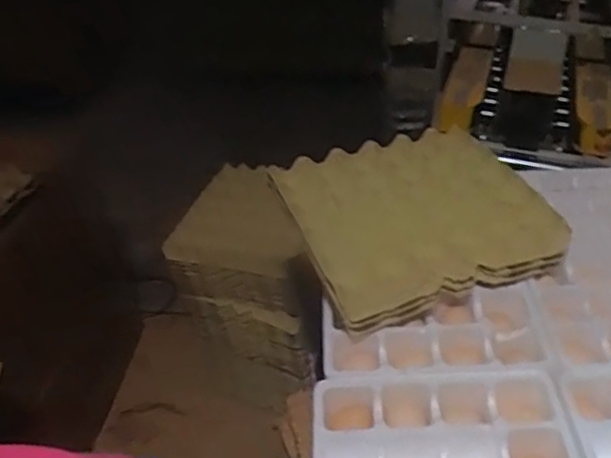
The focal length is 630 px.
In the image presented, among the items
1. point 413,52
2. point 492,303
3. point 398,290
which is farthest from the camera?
point 413,52

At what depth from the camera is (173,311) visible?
1.82m

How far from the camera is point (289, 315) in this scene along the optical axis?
125.4cm

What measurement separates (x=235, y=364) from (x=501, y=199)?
87.3 centimetres

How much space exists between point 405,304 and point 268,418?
93.4cm

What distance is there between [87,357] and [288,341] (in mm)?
377

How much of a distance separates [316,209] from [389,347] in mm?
194

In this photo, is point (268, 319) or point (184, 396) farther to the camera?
point (184, 396)

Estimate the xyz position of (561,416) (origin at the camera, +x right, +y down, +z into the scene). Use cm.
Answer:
(24.7, 18.1, 58.6)

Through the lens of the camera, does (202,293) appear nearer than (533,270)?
No

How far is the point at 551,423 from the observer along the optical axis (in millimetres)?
580

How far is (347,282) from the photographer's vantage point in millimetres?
666

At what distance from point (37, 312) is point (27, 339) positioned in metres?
0.05

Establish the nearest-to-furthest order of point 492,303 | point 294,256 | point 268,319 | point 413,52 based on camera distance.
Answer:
point 492,303
point 413,52
point 294,256
point 268,319

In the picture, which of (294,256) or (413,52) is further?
(294,256)

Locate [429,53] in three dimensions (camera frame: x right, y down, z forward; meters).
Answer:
(0.209, -0.295, 1.038)

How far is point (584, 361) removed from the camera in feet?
2.11

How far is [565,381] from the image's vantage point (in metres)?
0.62

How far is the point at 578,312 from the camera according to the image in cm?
69.8

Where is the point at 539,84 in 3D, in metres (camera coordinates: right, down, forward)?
(0.528, -0.326, 1.369)

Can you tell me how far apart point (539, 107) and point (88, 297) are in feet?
3.48

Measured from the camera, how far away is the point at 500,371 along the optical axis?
0.62 m

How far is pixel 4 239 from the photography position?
111.9 centimetres
